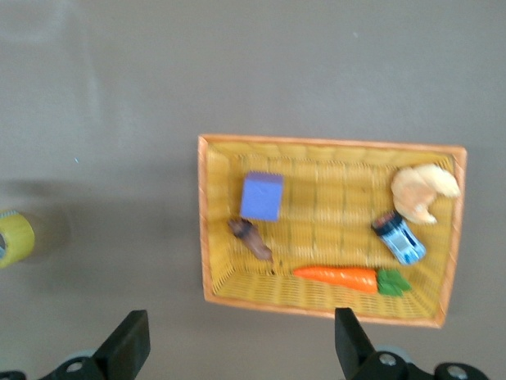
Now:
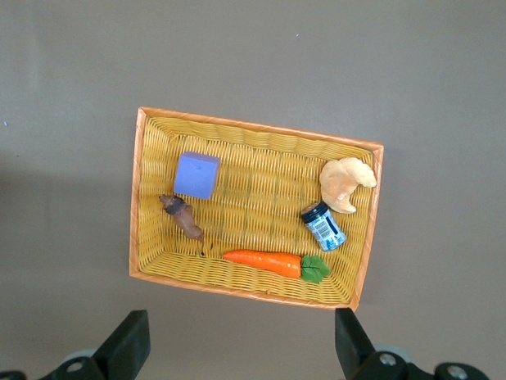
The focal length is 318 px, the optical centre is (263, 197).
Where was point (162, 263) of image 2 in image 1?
[234, 284]
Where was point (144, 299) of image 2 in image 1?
[218, 317]
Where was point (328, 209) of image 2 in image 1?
[404, 220]
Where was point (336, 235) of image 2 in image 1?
[415, 247]
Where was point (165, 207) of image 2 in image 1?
[234, 232]
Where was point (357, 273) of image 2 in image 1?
[441, 287]
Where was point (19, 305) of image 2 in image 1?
[106, 326]
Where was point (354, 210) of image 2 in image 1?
[434, 220]
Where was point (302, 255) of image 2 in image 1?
[377, 268]
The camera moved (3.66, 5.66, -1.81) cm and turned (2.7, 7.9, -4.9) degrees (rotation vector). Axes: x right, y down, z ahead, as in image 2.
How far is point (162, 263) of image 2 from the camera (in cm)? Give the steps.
In image 1: (234, 284)
Lens distortion: small
Corrected for the turn = (234, 284) rotated by (-2.7, -7.9, 4.9) degrees = (180, 298)
Parallax in y = 298 - 263 = 35 px
Pixels from centre = 298 - 197 = 101 px
Depth = (focal length * move down - pixels from centre * move ahead) / parallax = (318 * 5.66 - 101 * (-1.81)) / 35 = (1799.88 - (-182.81)) / 35 = 1982.69 / 35 = 56.6 cm
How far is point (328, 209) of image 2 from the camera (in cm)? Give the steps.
In image 1: (404, 220)
Lens distortion: small
Corrected for the turn = (404, 220) rotated by (-2.7, -7.9, 4.9) degrees = (352, 243)
Parallax in y = 243 - 209 = 34 px
Pixels from centre = 243 - 197 = 46 px
Depth = (focal length * move down - pixels from centre * move ahead) / parallax = (318 * 5.66 - 46 * (-1.81)) / 34 = (1799.88 - (-83.26)) / 34 = 1883.14 / 34 = 55.4 cm
